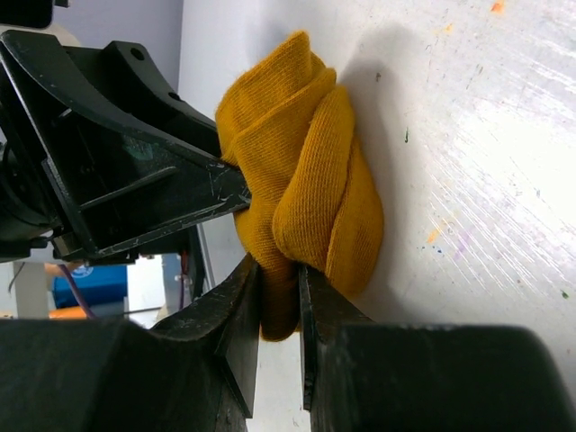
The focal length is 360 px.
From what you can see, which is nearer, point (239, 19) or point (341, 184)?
point (341, 184)

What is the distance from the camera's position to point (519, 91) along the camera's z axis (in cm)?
7.5

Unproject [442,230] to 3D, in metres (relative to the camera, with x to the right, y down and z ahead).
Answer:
(0.040, 0.004, 0.095)

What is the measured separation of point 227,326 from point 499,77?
8.3cm

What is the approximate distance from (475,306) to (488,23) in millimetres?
67

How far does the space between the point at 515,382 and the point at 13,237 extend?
0.274m

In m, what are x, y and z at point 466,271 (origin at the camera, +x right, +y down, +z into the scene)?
(0.043, 0.014, 0.089)

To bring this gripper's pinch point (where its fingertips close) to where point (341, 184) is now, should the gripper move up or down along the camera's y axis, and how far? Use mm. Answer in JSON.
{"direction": "up", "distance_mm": 28}

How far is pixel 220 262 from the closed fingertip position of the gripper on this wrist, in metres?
0.204

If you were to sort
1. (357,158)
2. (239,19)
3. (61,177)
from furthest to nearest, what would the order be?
1. (239,19)
2. (61,177)
3. (357,158)

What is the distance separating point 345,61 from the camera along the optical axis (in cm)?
13.4

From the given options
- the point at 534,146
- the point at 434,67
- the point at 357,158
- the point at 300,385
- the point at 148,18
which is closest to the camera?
the point at 534,146

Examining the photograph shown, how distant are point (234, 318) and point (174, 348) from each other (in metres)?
0.040

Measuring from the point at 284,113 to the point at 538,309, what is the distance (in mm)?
85

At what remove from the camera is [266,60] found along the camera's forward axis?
0.111m

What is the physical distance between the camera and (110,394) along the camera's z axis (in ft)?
0.122

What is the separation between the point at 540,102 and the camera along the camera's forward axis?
0.233 ft

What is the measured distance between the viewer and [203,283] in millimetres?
425

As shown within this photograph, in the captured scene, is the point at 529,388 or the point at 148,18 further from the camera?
the point at 148,18

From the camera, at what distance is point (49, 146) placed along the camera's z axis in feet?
0.484

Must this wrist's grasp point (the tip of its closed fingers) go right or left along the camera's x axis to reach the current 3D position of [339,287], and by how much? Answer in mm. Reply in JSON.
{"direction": "right", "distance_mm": 20}

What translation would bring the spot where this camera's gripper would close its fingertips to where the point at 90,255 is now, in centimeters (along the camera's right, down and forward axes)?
(-9.0, 0.1, 1.4)

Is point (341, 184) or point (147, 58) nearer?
point (341, 184)

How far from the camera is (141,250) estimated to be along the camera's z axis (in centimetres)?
44.4

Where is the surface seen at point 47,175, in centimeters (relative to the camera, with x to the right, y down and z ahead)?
(-11.1, -1.7, 15.6)

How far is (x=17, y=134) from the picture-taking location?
15.4 centimetres
